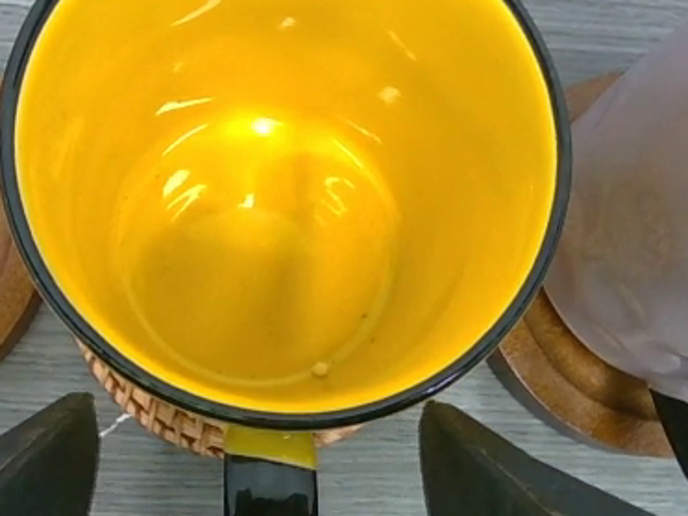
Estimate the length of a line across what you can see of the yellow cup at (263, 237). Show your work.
Physical size ≈ 8.3 cm
Edge pixels: (85, 341), (552, 69)
Apparent size = √((552 − 85)² + (341 − 69)²) = 540 px
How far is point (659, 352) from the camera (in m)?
0.162
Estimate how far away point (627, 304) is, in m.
0.158
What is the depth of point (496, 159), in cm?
12.5
